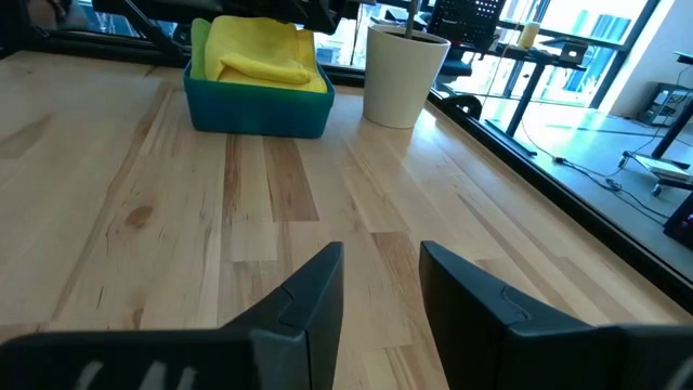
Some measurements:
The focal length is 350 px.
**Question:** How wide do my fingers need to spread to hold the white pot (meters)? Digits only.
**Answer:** 0.102

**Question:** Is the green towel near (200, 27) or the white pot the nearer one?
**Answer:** green towel

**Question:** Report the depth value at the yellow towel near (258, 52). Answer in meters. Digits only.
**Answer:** 0.432

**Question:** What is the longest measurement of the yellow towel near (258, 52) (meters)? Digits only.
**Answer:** 0.132

